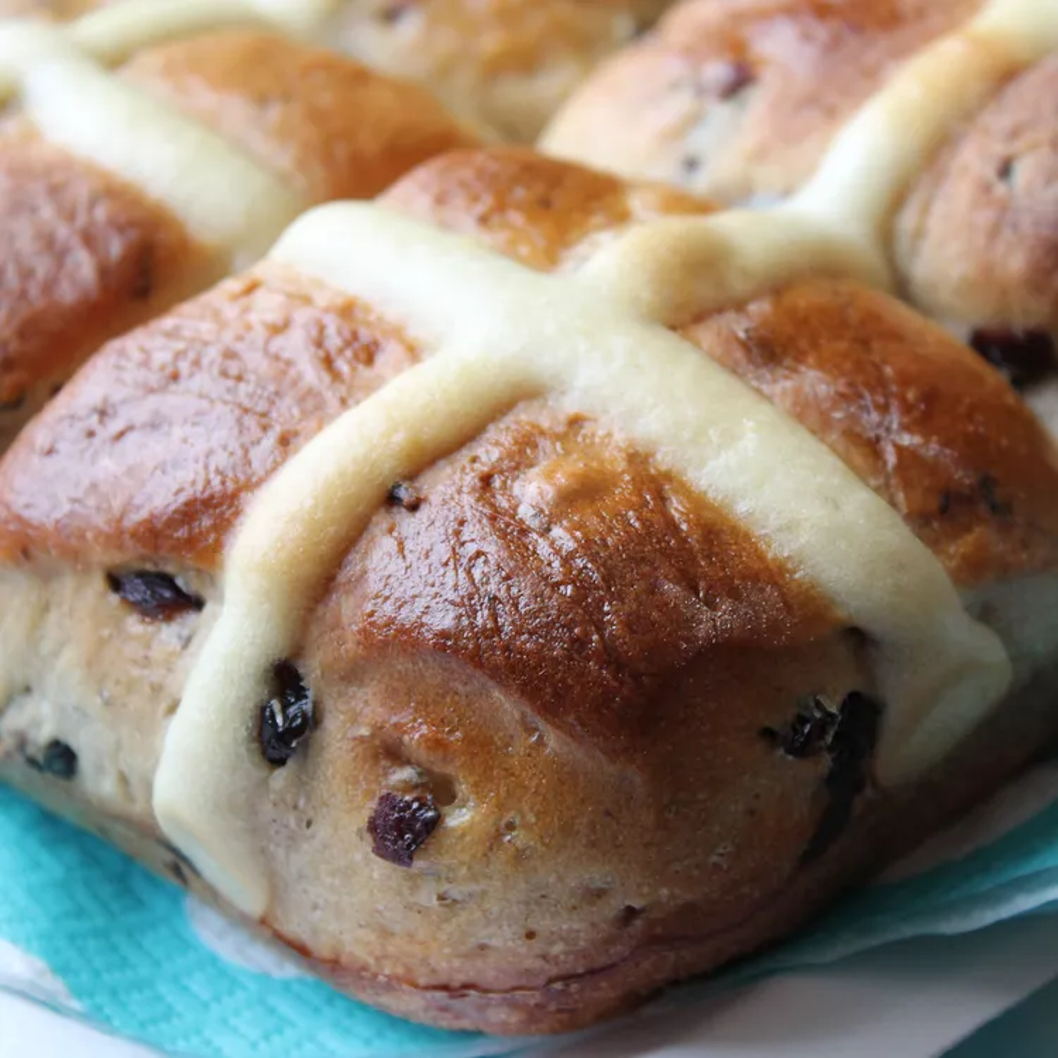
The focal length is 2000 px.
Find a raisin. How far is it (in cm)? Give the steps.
Position in the image: (845, 769)
Edge pixels: (810, 862), (866, 696)
Size in pixels = sqrt((866 - 810)^2 + (862 - 696)^2) = 175 px
Physical size ≈ 1.2 cm
Distance from the camera = focal length * physical size / size in pixels = 2000 * 1.2 / 175 = 13.7 cm
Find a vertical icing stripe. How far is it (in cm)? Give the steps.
Position in the image: (285, 590)
Edge pixels: (171, 840), (454, 353)
Size in pixels = sqrt((454 - 171)^2 + (840 - 353)^2) = 563 px
Physical size ≈ 3.7 cm
Distance from the camera = focal length * physical size / size in pixels = 2000 * 3.7 / 563 = 13.1 cm
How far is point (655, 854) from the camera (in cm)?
12.9
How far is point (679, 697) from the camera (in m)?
0.127
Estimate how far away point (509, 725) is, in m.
0.127
